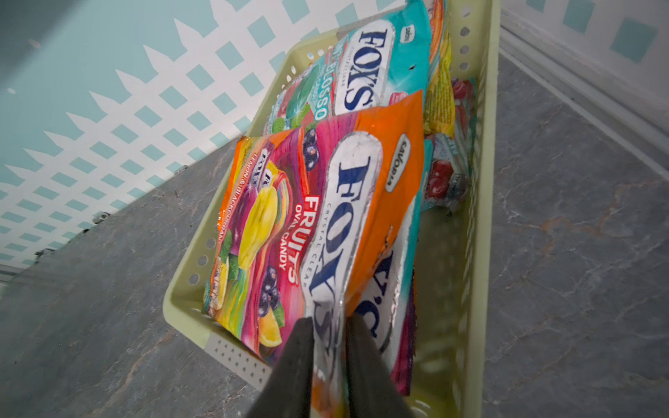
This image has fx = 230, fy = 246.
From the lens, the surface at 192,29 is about thirty-three centimetres away.
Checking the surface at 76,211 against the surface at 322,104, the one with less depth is the surface at 322,104.
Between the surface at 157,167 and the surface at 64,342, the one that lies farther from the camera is the surface at 157,167.
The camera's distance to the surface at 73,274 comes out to forty-six centimetres.
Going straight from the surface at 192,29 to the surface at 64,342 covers forty-nine centimetres.
